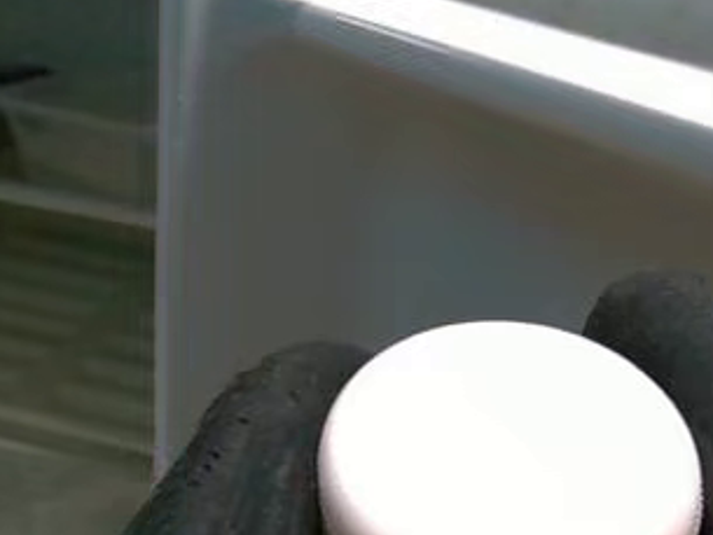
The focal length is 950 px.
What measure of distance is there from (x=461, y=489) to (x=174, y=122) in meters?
0.21

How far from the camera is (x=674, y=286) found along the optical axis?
92mm

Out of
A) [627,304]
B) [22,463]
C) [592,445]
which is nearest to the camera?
[592,445]

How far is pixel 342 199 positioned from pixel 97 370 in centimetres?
45.7

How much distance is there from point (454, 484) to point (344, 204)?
193mm

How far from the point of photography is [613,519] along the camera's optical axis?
6.3cm

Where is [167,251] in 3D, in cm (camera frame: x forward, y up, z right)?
(27.4, 0.4, -5.4)

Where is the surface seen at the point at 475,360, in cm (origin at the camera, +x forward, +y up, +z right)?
(7.5, -0.8, 1.0)

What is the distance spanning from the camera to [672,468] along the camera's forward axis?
0.216ft

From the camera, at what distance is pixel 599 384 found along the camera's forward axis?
72mm

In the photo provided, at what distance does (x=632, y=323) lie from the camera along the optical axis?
0.291 ft

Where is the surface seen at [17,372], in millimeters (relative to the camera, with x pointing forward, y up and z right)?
(656, -73, -233)

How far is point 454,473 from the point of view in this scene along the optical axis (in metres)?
0.07

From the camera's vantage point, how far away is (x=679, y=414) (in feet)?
0.23

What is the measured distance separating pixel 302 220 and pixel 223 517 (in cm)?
20.8

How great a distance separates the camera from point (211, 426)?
0.252 feet

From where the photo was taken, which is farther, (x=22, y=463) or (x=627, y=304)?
(x=22, y=463)

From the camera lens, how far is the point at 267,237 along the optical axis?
0.901 ft

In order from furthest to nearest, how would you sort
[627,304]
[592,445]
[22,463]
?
[22,463] → [627,304] → [592,445]
